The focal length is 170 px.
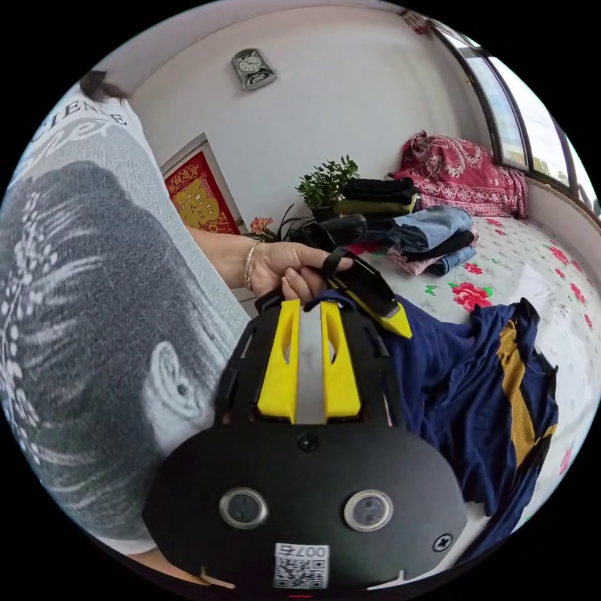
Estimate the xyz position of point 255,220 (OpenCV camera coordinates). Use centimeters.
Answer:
(-35.7, -66.8, 122.5)

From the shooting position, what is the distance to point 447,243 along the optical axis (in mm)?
403

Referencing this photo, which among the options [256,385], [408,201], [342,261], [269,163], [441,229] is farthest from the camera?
[269,163]

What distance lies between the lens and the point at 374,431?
45mm

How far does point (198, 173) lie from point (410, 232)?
190.4 centimetres

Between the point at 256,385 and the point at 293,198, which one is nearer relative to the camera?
the point at 256,385

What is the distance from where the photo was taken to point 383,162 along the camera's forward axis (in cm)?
98.9

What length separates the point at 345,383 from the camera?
0.066 m

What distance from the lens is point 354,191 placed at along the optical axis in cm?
64.1

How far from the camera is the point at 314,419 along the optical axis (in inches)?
11.31

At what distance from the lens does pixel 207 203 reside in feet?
4.761

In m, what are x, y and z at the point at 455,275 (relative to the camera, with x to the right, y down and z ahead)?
(0.510, -0.105, 0.441)

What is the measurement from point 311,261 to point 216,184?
71.33 inches

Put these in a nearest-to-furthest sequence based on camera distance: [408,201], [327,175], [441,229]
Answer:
[441,229] → [408,201] → [327,175]

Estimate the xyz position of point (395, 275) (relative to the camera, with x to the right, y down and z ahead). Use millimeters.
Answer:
(314, -105, 532)

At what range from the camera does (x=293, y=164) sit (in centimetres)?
110.8

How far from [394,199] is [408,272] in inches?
11.63

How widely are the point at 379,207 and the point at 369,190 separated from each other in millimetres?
95

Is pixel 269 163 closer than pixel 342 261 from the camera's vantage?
No

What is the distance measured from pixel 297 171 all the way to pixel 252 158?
38.3 cm

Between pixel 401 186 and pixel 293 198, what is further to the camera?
pixel 293 198

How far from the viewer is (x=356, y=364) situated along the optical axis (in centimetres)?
7.2

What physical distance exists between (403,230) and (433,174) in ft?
2.638
